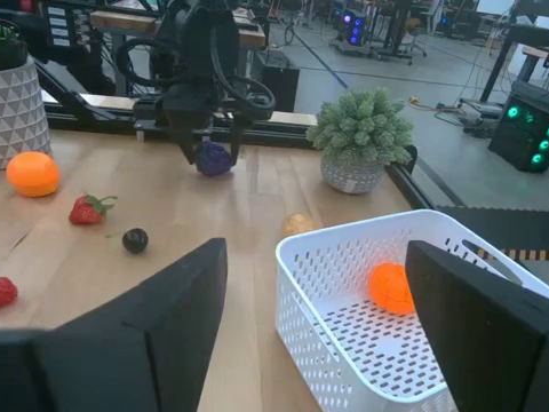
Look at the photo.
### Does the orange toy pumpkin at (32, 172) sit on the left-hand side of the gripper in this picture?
yes

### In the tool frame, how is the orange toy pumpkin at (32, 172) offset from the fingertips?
left 29.9 cm, down 6.0 cm, forward 31.6 cm

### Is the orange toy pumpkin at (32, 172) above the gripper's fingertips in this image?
yes

